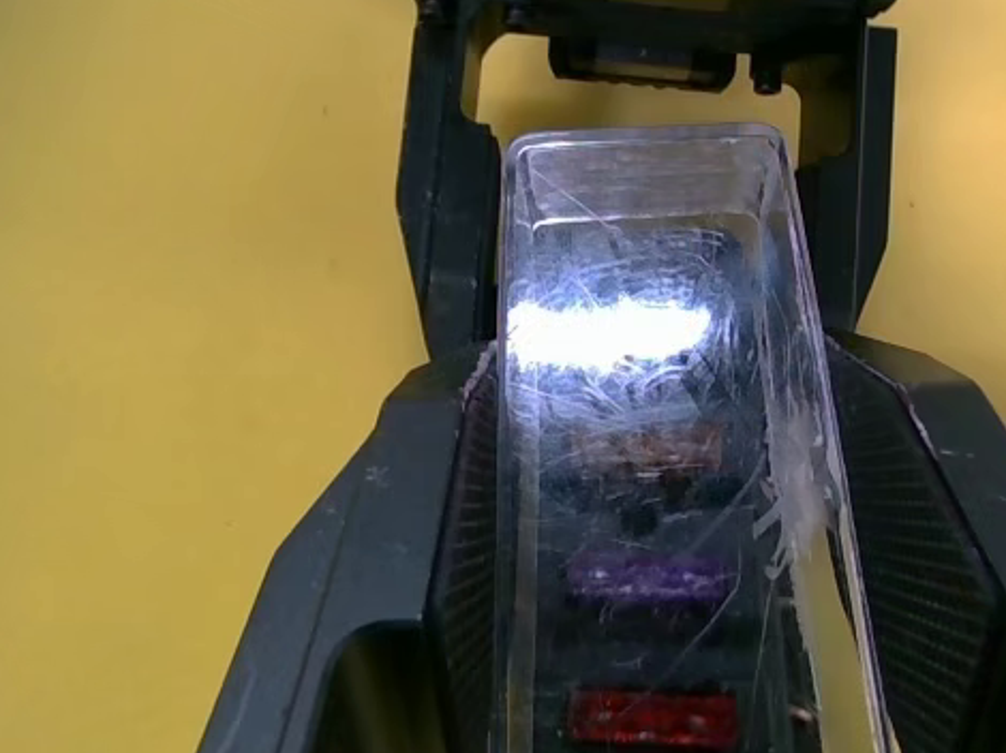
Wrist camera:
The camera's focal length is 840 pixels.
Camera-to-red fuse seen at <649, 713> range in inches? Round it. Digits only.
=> 3
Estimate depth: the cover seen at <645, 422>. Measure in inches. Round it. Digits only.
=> 4
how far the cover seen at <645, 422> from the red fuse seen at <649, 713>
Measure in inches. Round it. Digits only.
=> 1
